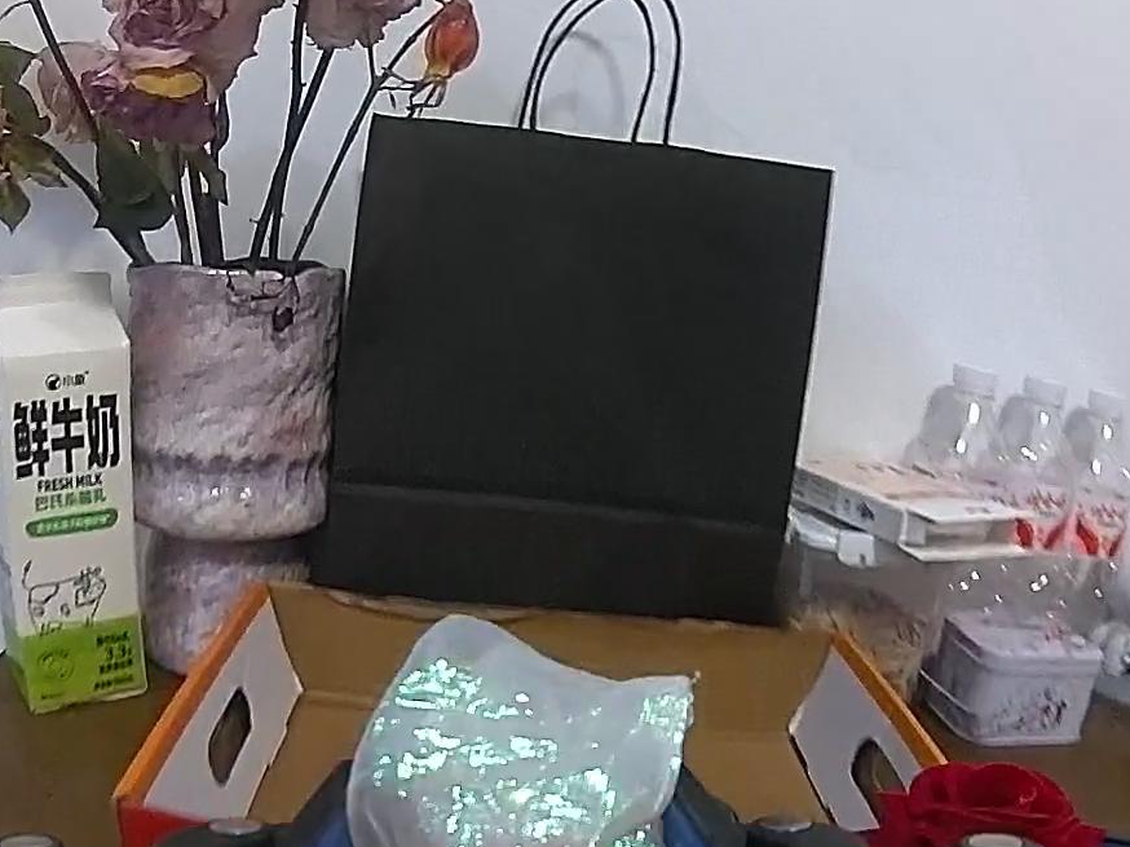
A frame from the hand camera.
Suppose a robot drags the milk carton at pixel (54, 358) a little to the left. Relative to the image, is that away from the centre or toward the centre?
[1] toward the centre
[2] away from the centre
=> 2
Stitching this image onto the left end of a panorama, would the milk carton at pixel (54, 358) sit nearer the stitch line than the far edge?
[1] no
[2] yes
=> 1
